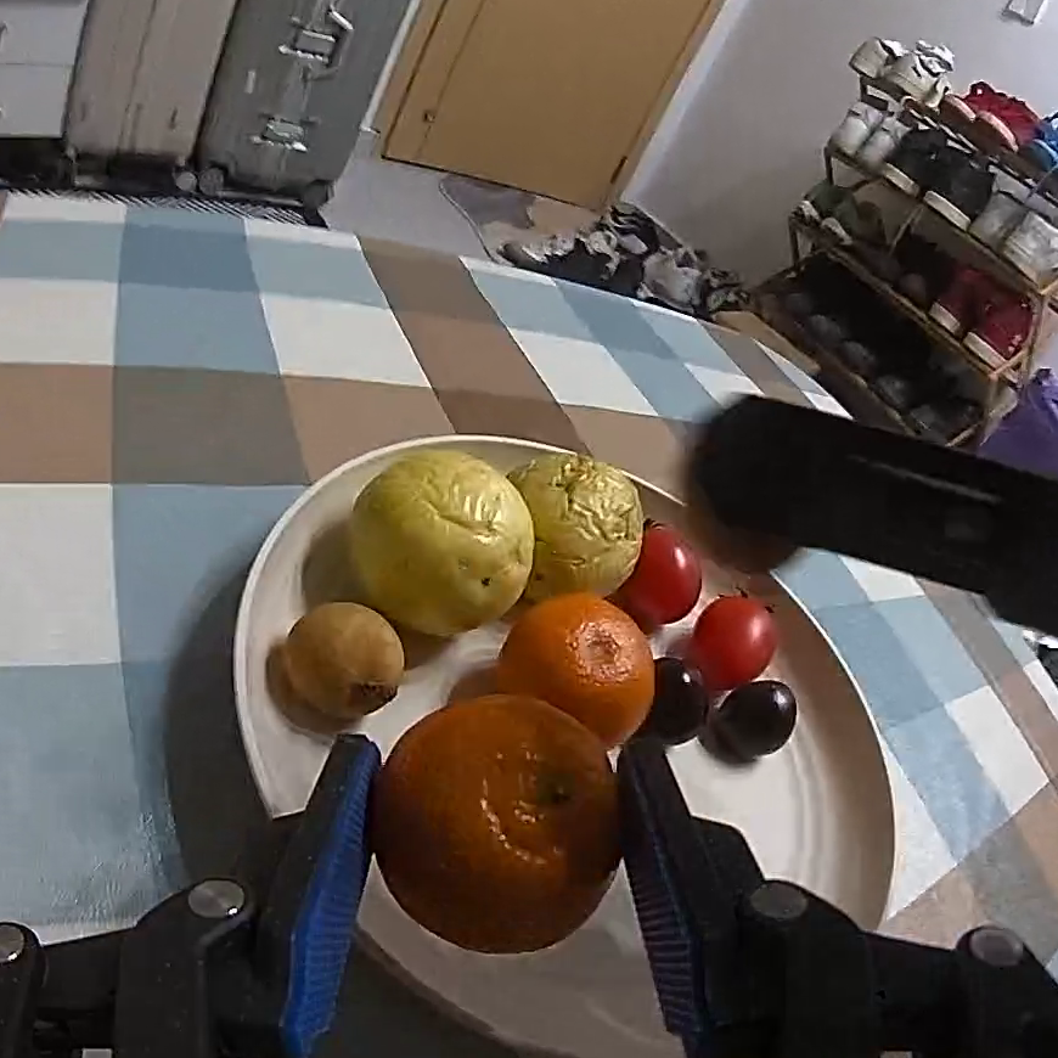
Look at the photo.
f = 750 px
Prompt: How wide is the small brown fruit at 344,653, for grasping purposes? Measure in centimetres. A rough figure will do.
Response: Probably around 3 centimeters.

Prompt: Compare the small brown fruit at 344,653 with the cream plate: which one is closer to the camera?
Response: The closer one is the small brown fruit.

